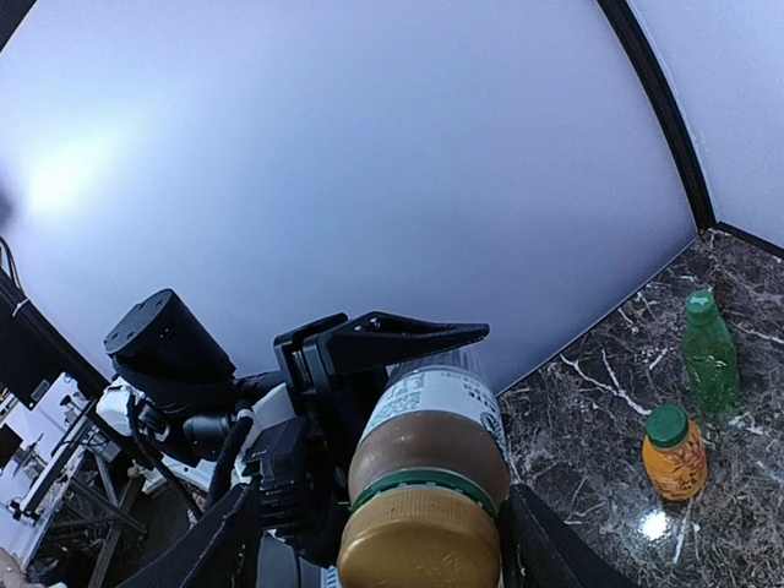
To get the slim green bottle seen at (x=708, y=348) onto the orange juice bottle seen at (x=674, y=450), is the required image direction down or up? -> down
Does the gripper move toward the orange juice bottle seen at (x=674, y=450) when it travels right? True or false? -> true
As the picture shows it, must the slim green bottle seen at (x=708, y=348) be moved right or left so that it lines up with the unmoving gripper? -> left
